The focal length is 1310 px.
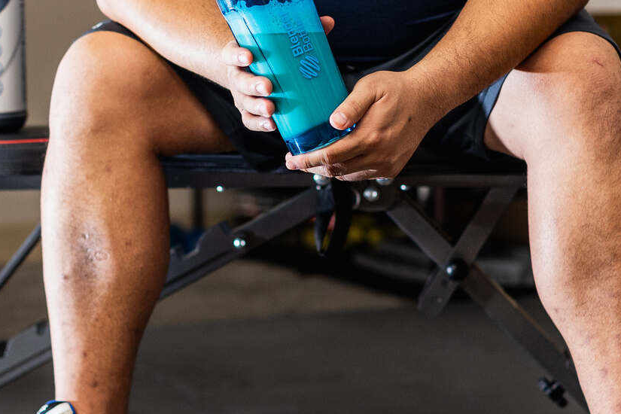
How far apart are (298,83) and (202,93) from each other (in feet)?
0.97

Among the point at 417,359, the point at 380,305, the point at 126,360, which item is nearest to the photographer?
the point at 126,360

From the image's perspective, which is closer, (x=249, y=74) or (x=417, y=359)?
(x=249, y=74)

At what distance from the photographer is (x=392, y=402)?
6.90 ft

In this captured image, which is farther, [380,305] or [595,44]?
[380,305]

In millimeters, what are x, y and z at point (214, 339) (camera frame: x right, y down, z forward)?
(-192, 265, 2613)

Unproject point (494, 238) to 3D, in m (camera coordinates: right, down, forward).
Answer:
(0.45, 0.08, 3.25)

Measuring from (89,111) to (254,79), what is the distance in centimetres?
27

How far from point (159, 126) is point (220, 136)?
0.10 m

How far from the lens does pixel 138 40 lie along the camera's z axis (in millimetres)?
1447

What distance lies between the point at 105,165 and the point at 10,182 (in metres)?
0.22

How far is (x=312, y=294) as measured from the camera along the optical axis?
125 inches

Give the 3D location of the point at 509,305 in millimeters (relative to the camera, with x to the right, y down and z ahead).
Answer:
(240, 119, 1610)

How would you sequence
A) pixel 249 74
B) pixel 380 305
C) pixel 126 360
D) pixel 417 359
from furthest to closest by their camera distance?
1. pixel 380 305
2. pixel 417 359
3. pixel 126 360
4. pixel 249 74

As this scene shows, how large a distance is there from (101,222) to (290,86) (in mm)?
312

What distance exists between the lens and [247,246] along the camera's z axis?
159 centimetres

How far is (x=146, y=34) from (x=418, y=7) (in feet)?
1.08

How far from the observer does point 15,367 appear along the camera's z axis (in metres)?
1.58

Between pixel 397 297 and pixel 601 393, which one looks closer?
pixel 601 393

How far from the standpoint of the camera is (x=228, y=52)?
4.02 ft

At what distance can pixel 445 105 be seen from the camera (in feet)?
4.28

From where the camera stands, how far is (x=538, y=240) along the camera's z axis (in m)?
1.36

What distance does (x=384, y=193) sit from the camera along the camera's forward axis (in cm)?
152
